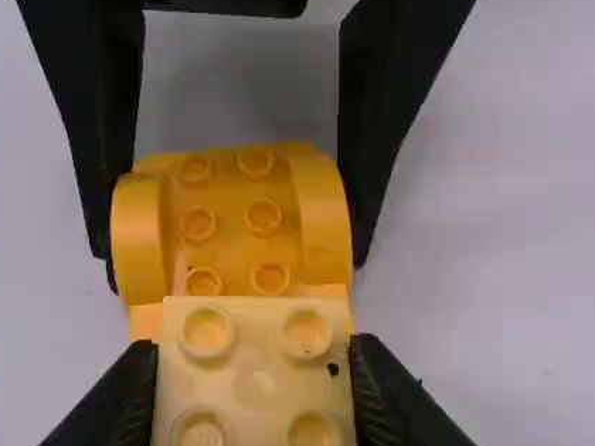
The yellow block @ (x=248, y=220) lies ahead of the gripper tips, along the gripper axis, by 3.8 cm.
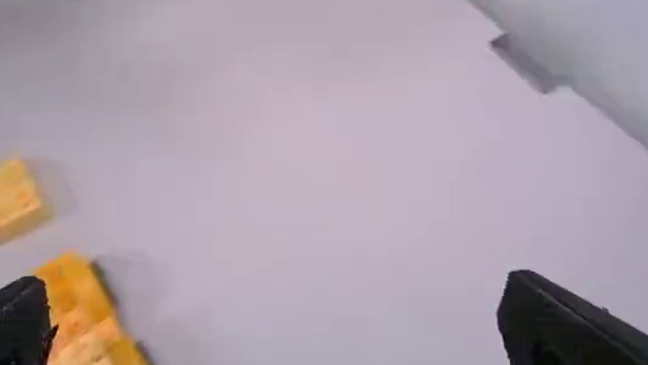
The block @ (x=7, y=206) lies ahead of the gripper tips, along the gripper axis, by 13.8 cm.
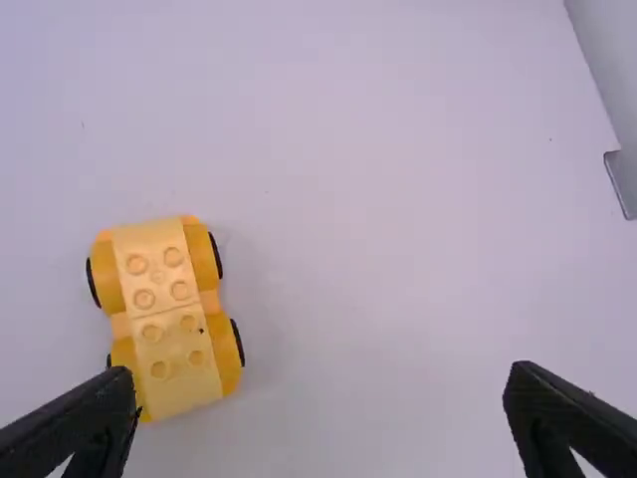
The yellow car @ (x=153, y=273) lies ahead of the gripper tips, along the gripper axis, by 8.3 cm.
